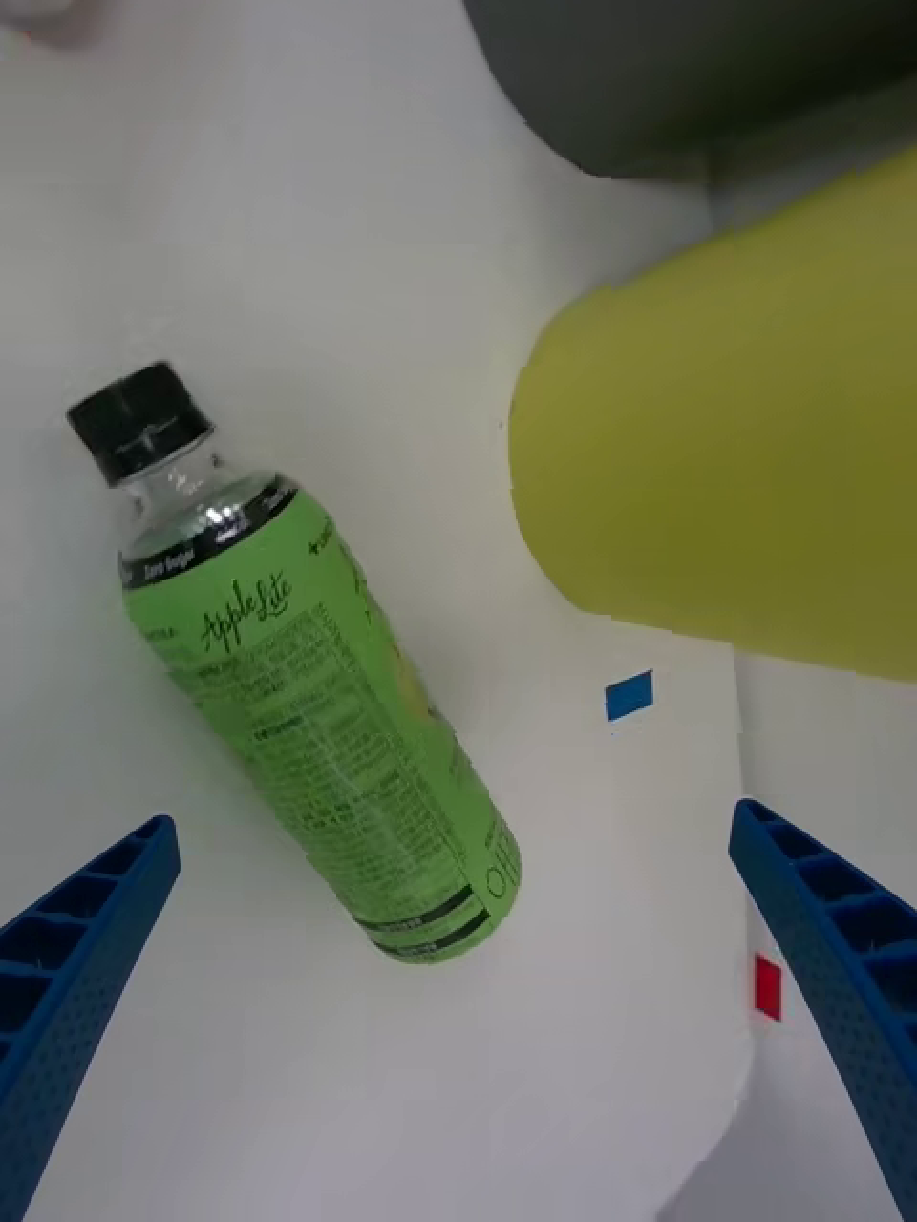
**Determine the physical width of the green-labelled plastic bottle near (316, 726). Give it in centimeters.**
About 5.9 centimeters, judging by the image.

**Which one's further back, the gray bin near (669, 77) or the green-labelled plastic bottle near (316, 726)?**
the gray bin

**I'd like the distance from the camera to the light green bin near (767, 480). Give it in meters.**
Roughly 0.225 meters.

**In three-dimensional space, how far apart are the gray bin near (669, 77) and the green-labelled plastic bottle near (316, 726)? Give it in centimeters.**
26.0 centimeters

